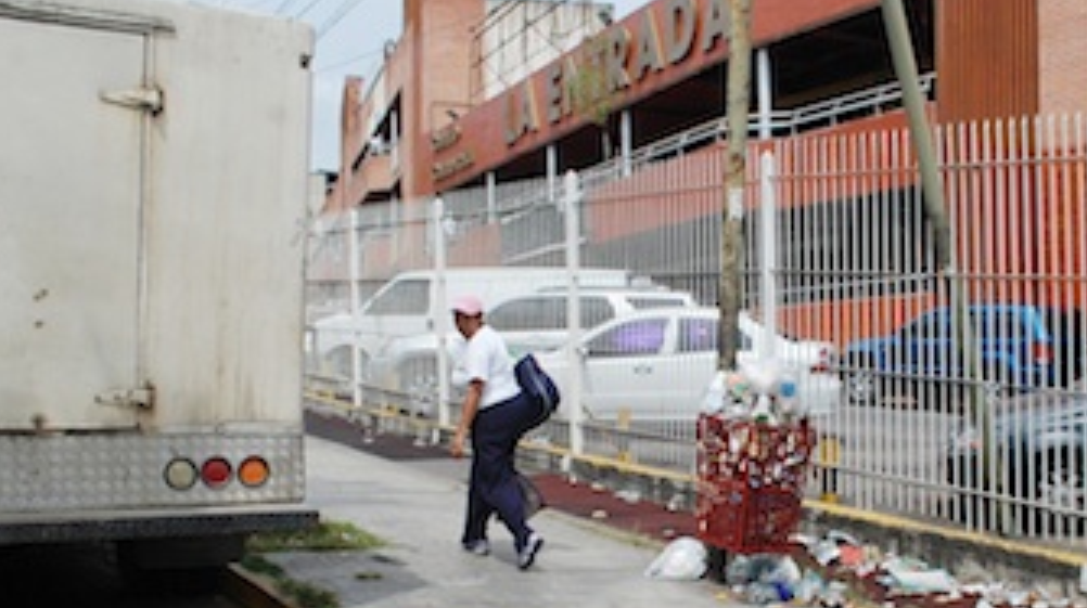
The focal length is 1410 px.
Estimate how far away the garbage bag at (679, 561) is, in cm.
827.3
